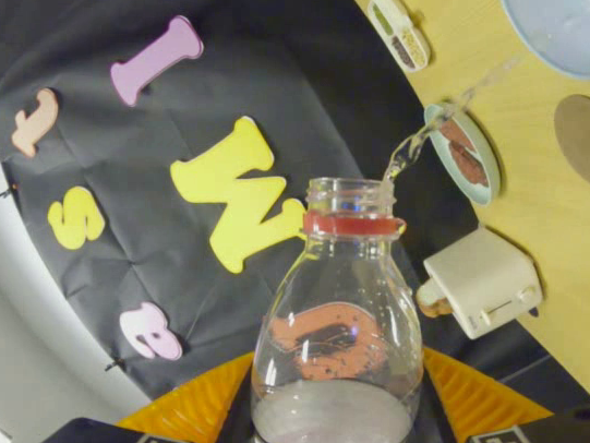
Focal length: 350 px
[request] What's the distance to the small oval dish at (398, 30) from the camera position (mm)?
[reply] 435
[request] I'd like the distance from the camera to the spot at (218, 285). Give it in mm.
[reply] 891
[request] Which one is less deep in the scene, the spot at (67, 162) or the spot at (476, 88)?
[reply] spot at (476, 88)
[request] How much distance separates the camera from the spot at (521, 167) (mm)?
[reply] 372
[request] Could you estimate how far the spot at (49, 98) is from the camera (mm)?
[reply] 819
[request] Let me know the depth of the spot at (235, 20). Give it in mm.
[reply] 744
